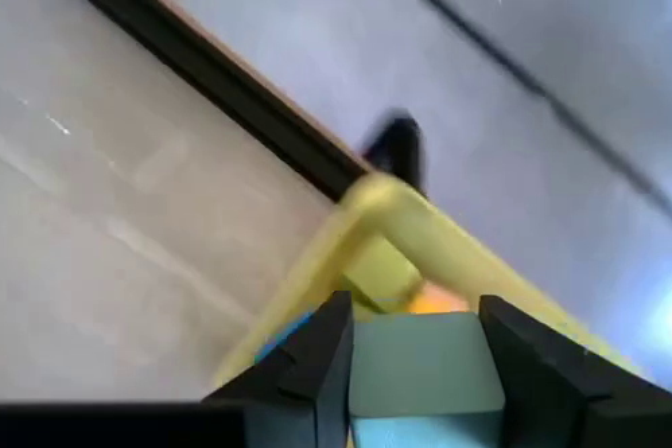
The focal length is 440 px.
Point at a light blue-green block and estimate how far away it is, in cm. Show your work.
Location: (424, 388)
Endpoints: (349, 398), (504, 398)
Size in pixels = 504 - 349 = 155 px
Real size: about 2.8 cm
Depth = focal length * real size / size in pixels = 440 * 2.8 / 155 = 7.9 cm
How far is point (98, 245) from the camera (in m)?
0.209
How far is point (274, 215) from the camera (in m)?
0.244
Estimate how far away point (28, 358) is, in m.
0.188
